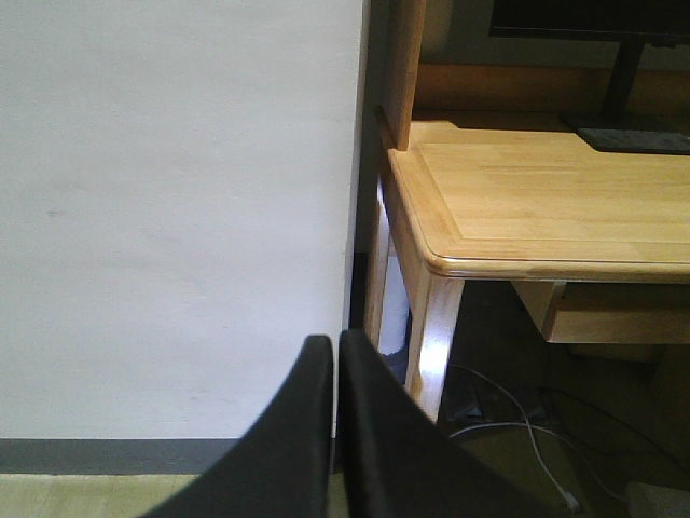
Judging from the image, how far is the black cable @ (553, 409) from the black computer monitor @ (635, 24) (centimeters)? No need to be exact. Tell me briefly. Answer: Best guess: 93 cm.
